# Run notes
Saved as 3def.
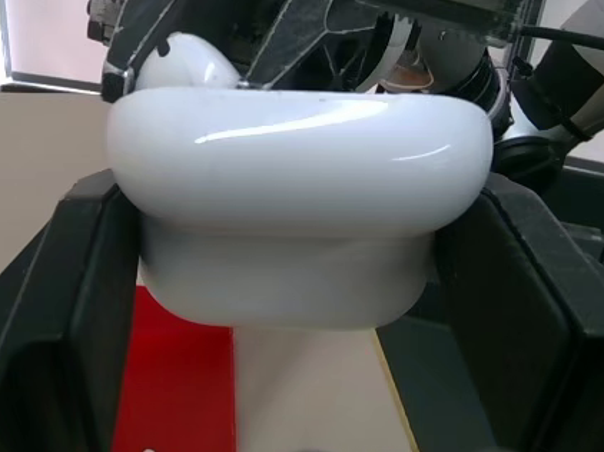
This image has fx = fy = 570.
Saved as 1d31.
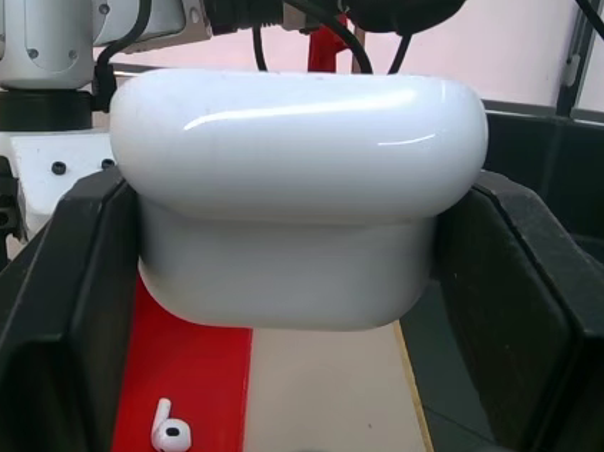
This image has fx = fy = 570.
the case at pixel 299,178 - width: 1.8 in.
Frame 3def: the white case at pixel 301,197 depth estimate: 3.0 in.
